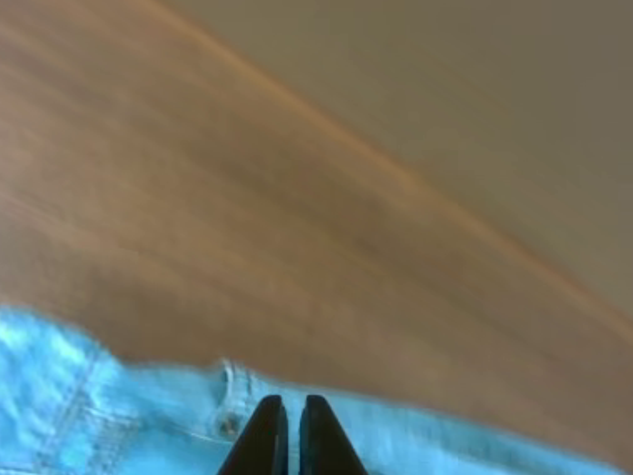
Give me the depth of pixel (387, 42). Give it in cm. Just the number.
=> 35.8
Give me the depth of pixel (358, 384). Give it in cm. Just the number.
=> 33.9
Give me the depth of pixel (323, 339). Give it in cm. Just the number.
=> 33.8
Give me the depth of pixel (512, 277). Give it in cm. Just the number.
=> 46.3
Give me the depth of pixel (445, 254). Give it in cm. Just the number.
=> 42.9
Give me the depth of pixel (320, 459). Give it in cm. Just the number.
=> 6.9
